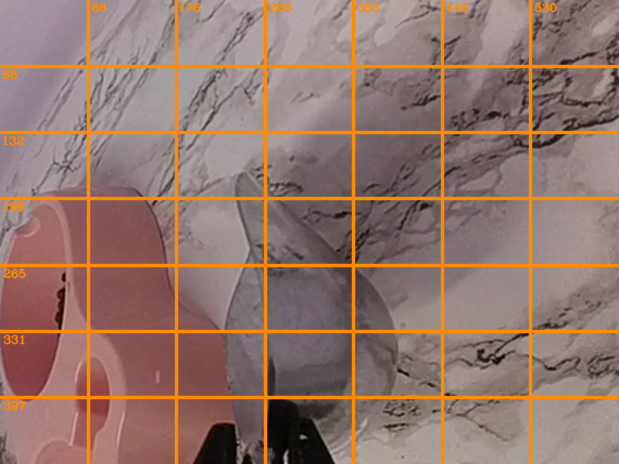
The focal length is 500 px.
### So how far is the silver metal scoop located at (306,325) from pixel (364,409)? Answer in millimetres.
~28 mm.

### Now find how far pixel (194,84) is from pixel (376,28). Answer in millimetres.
~125 mm.

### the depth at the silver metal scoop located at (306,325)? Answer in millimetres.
~100 mm.

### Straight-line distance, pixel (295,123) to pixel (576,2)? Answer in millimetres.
~131 mm.

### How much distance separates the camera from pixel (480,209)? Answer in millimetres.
~161 mm.

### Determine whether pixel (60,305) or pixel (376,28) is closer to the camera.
Pixel (376,28).

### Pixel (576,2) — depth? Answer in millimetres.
~146 mm.

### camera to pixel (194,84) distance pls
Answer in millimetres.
~280 mm.

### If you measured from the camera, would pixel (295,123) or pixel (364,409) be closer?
Pixel (364,409).

